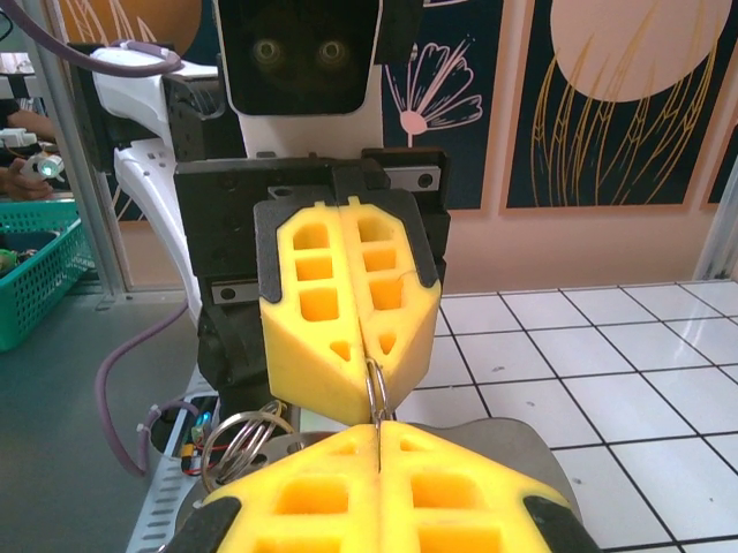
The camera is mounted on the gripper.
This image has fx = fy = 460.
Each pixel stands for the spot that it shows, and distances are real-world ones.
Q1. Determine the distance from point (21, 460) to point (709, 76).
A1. 0.988 meters

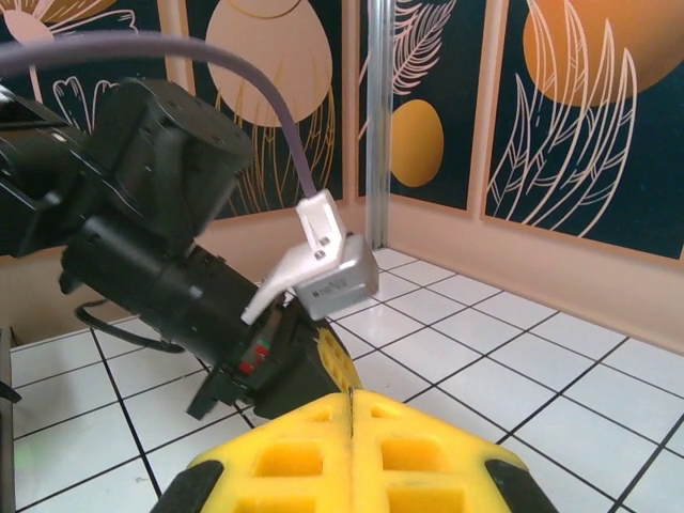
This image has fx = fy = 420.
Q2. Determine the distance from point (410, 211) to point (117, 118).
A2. 0.784 meters

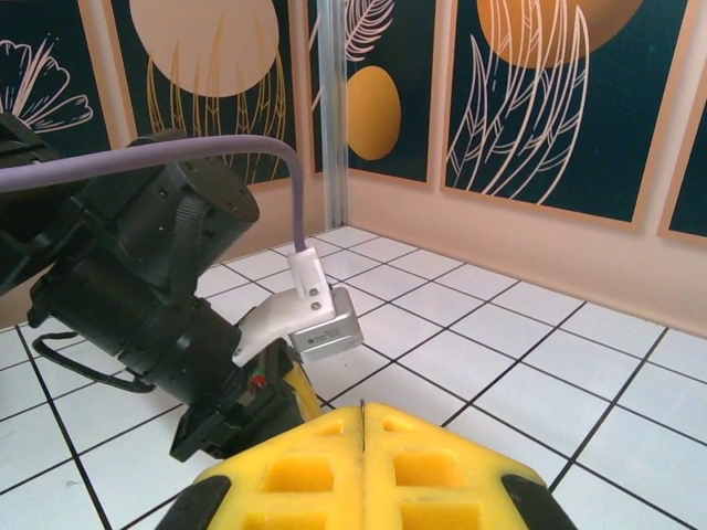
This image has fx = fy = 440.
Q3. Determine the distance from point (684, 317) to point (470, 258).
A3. 0.329 meters

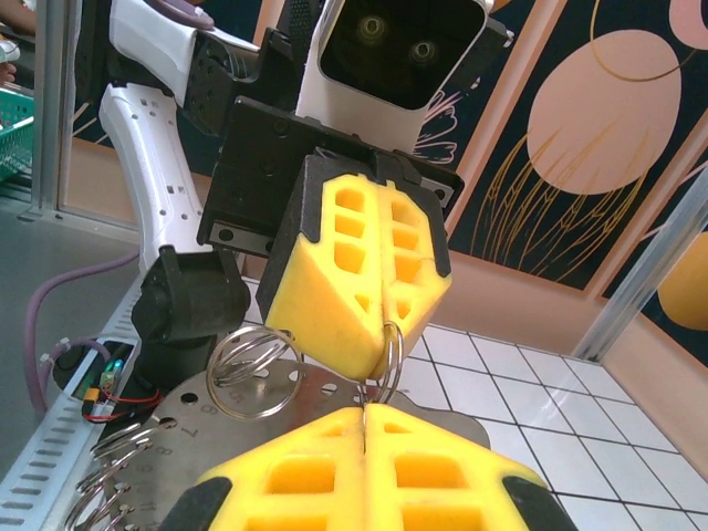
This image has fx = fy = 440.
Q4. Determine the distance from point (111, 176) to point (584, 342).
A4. 0.927 meters

